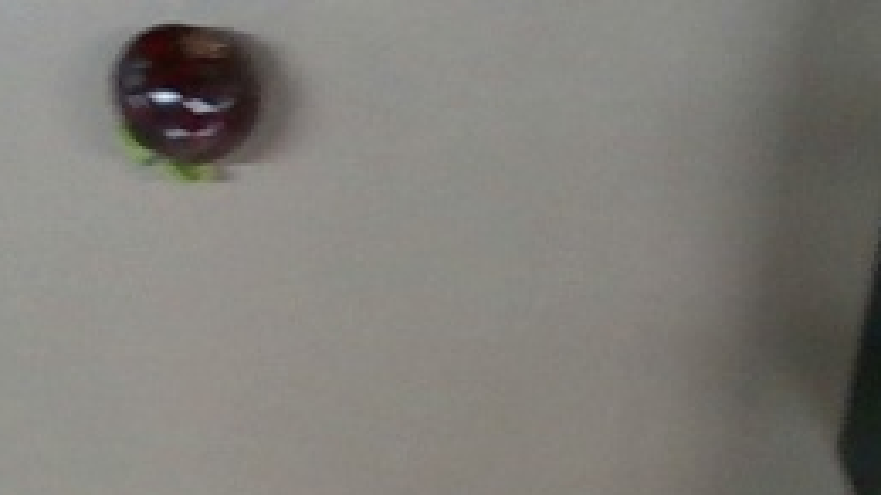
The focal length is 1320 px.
Mirror this picture across its vertical midline: is the small dark round fruit at pixel 184,76 now right or left of centre?
(A) left
(B) right
Answer:
B
If you counted objects on each side of the photo's vertical midline, which side's count, right or left, would include the small dark round fruit at pixel 184,76?
(A) right
(B) left
Answer:
B
